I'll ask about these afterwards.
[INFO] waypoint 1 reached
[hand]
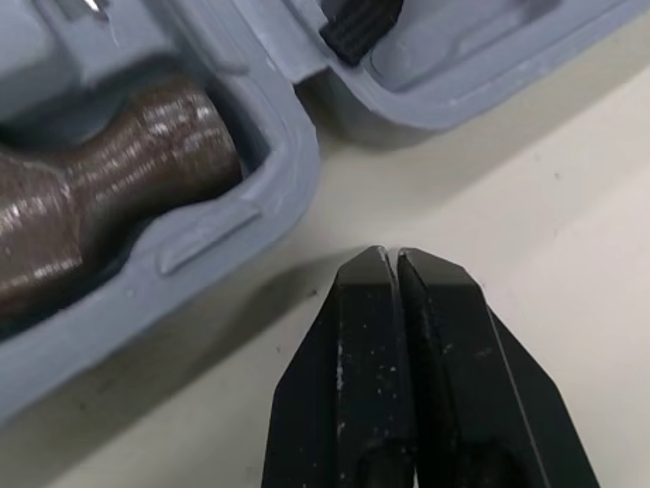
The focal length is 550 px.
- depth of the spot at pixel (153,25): 8.8cm
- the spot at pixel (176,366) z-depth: 9.1cm
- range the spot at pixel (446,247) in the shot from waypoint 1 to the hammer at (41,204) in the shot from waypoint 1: 6.7cm
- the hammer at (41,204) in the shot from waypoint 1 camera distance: 7.7cm
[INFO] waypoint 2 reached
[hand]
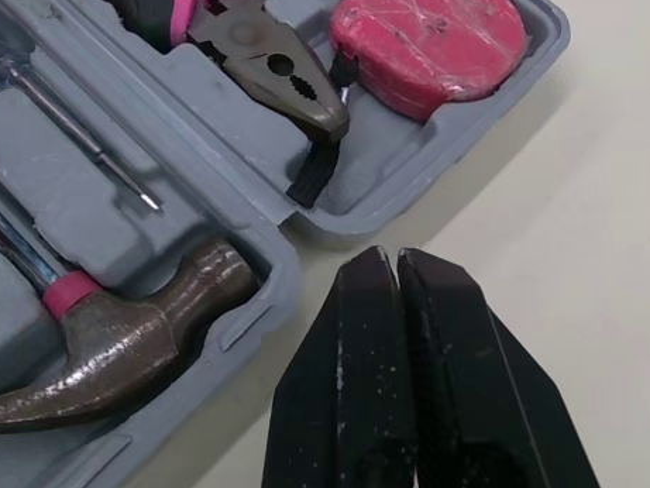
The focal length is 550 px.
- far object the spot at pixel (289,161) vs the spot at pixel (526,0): The spot at pixel (526,0)
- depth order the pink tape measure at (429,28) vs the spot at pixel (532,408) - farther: The pink tape measure at (429,28)
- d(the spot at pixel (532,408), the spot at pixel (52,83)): 15.8cm
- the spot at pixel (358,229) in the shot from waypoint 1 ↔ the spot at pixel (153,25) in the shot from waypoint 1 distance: 4.8cm
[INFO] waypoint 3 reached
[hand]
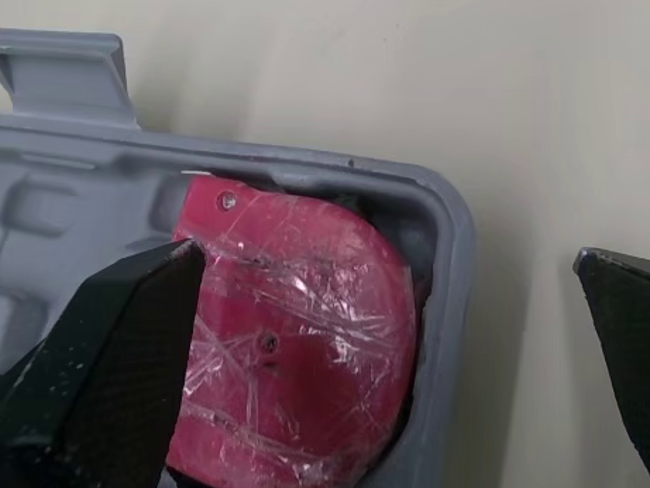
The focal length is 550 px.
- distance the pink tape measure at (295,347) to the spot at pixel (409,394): 2.2cm
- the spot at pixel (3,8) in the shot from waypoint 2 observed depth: 17.1cm
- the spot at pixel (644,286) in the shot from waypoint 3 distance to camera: 7.7cm
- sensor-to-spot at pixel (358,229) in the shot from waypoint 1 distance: 9.9cm
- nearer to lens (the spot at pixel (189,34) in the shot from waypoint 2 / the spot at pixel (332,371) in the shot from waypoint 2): The spot at pixel (332,371) in the shot from waypoint 2
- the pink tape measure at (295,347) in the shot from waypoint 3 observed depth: 10.1cm
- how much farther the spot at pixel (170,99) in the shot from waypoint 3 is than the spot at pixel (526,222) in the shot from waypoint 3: 4.0cm
